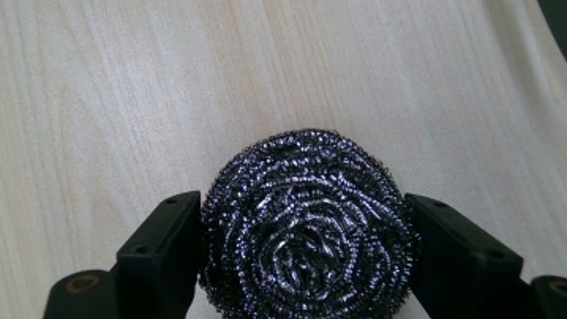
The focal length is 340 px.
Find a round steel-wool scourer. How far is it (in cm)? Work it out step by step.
Location: (311, 237)
Edges: (218, 175), (394, 313)
Span in the image = √((394 − 218)² + (313 − 175)²) = 224 px
Actual span ≈ 5.3 cm
Depth = focal length × actual span ÷ span in the image = 340 × 5.3 ÷ 224 = 8.0 cm
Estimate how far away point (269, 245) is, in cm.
7.8
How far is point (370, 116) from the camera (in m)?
0.118
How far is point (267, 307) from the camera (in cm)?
7.9
